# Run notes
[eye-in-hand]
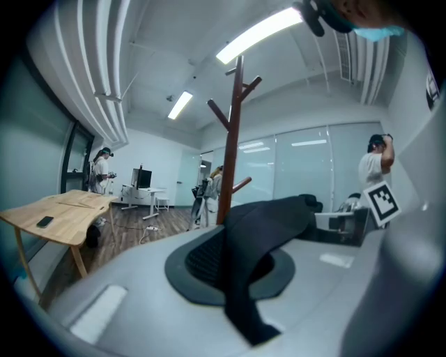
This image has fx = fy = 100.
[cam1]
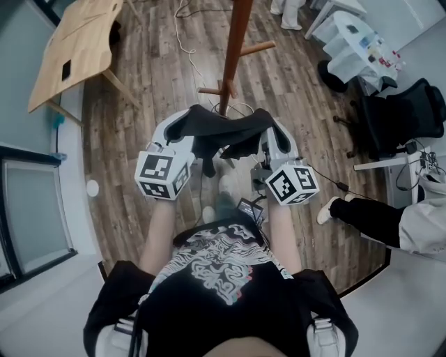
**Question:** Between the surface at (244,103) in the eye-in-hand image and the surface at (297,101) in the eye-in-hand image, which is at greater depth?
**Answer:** surface at (244,103) in the eye-in-hand image

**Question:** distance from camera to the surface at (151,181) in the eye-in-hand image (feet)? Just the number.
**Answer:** 11.2

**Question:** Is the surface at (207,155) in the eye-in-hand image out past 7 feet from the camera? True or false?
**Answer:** true

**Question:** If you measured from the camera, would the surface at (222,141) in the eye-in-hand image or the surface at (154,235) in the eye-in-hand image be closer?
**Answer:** surface at (154,235) in the eye-in-hand image

